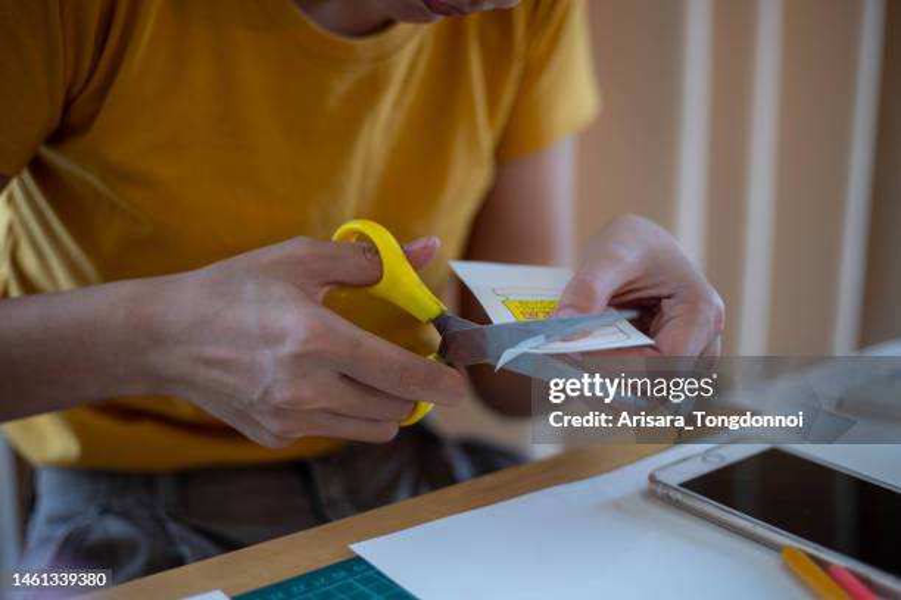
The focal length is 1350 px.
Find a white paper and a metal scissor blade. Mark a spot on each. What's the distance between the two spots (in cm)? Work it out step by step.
White paper: pixel (536, 305), depth ≈ 68.4 cm
Metal scissor blade: pixel (514, 336), depth ≈ 63.5 cm
Difference in the image plane ≈ 2.0 cm
Depth difference = 68.4 - 63.5 = 4.9 cm
Total distance = √(difference in the image plane² + depth difference²) = √(2.0² + 4.9²) = 5.3 cm
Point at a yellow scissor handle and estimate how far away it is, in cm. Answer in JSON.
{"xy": [396, 286], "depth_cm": 66.5}
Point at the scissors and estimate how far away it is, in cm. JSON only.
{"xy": [467, 331], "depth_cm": 65.3}
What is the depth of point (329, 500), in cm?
83.5
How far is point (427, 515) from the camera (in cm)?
68.0
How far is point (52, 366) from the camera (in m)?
0.696
